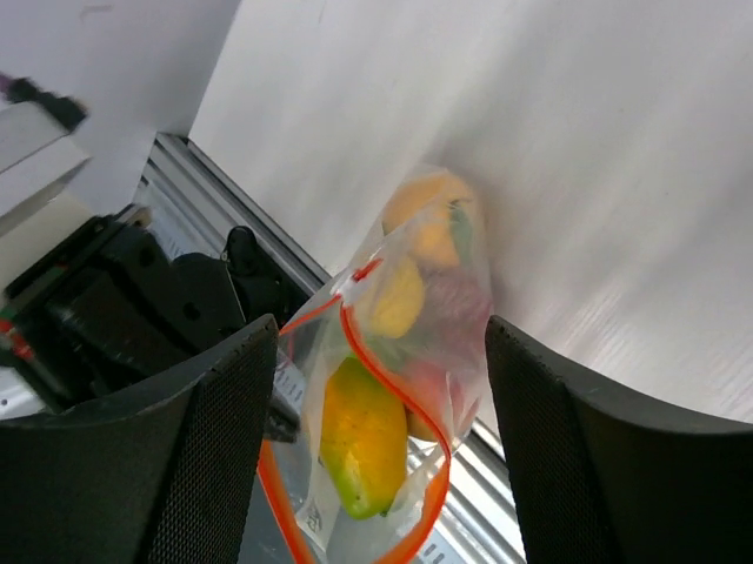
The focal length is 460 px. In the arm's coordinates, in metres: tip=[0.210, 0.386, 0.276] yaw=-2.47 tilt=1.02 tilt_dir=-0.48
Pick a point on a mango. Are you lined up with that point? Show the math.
Mango: pixel (365, 425)
Spot straight below the gripper: (560, 306)
Offset right in the image ≈ -0.094 m
Offset up in the image ≈ -0.077 m
Image right, in the arm's axes = (cos(yaw), sin(yaw)) = (cos(-2.47), sin(-2.47)) = (-0.783, -0.622)
Image up, in the arm's axes = (-sin(yaw), cos(yaw)) = (0.622, -0.783)
Move = offset right * image right + offset up * image up = -0.094 * (-0.783, -0.622) + (-0.077) * (0.622, -0.783) = (0.026, 0.119) m
Goal = tip + move = (0.210, 0.386) + (0.026, 0.119) = (0.236, 0.505) m
Length of the move = sqrt(0.026^2 + 0.119^2) = 0.122 m
Lined up (within 0.02 m)? 0.122 >= 0.02, so no
